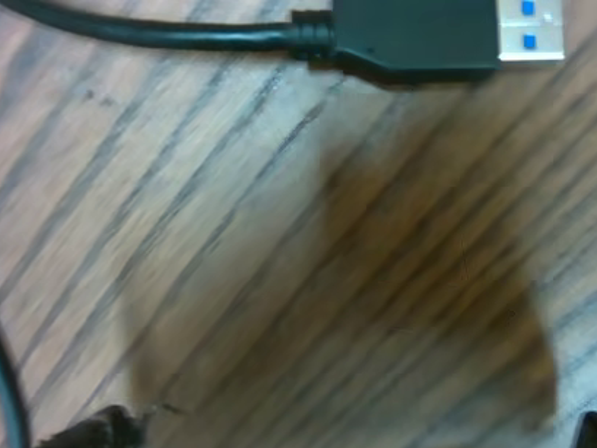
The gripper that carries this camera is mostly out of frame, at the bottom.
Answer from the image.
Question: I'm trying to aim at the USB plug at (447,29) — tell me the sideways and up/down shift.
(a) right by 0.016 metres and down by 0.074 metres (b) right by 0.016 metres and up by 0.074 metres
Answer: b

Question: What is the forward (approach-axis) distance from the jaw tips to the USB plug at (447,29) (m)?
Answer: 0.025 metres

